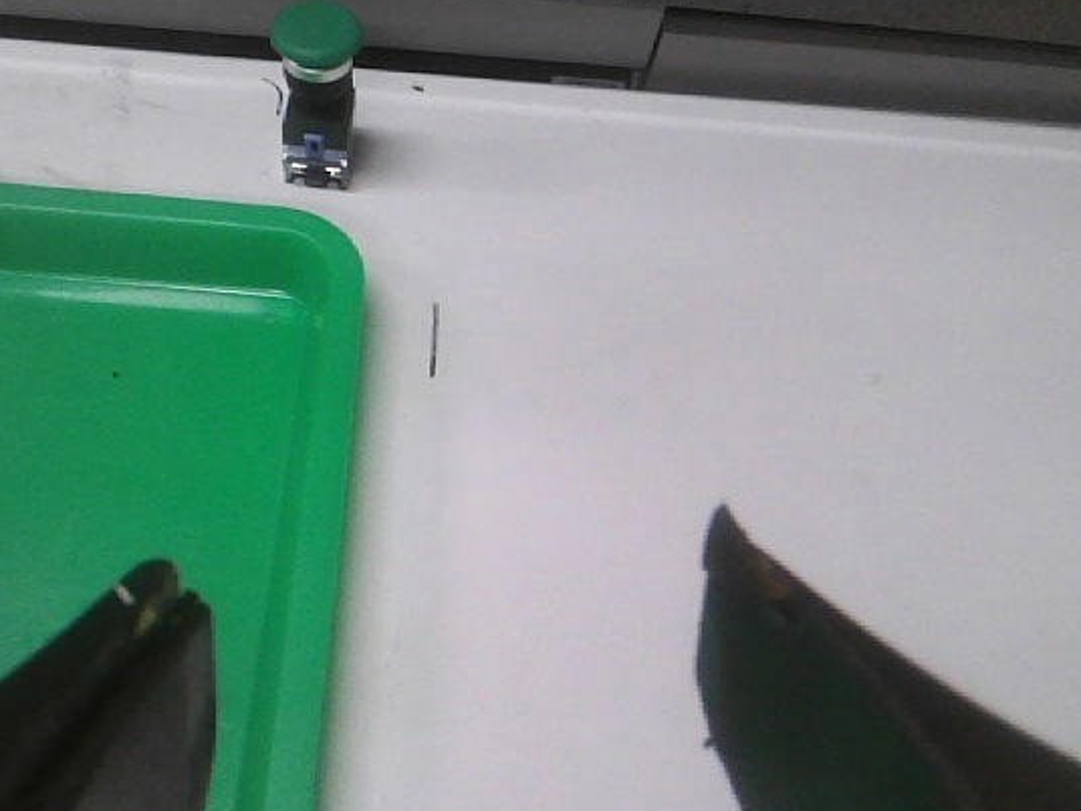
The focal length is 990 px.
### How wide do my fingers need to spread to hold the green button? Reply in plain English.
The green button is roughly 3.7 cm across.

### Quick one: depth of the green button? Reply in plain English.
In camera coordinates, the green button has a depth of 40.3 cm.

